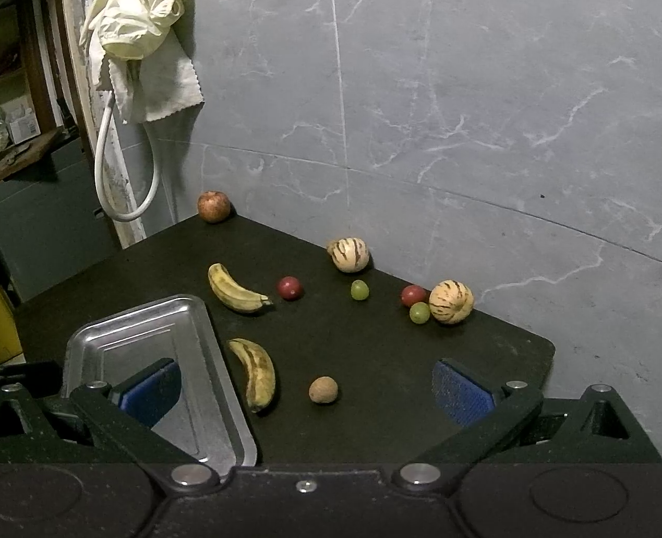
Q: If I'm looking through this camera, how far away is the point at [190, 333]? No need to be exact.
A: about 0.47 meters
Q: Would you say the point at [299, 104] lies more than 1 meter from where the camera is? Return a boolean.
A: false
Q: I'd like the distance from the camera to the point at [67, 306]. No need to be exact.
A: about 0.53 meters
